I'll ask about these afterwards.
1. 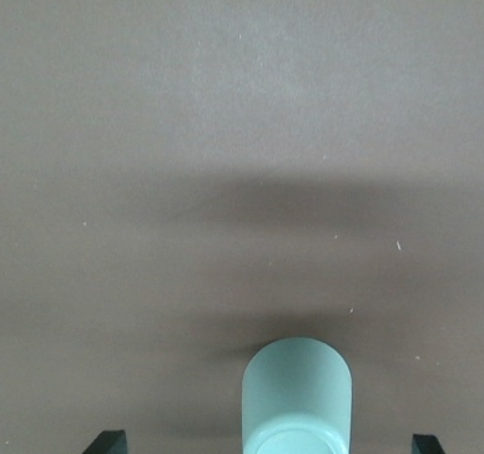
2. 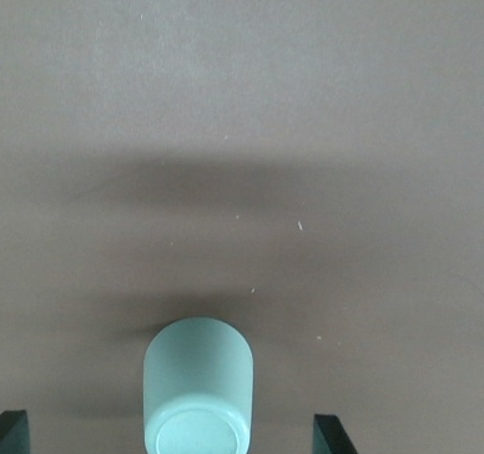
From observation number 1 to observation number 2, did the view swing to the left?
No
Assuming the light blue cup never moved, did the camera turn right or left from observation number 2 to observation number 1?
Left
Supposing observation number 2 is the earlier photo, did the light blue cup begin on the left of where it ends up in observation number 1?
Yes
